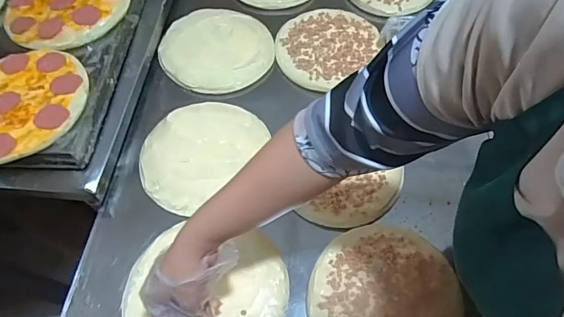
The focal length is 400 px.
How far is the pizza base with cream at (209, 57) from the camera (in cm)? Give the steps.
Endpoints: (158, 52), (275, 53)
True size ≈ 21.5 cm
Apparent size = sqrt((275 - 158)^2 + (53 - 52)^2) = 117 px
Depth = focal length * true size / apparent size = 400 * 21.5 / 117 = 73.5 cm
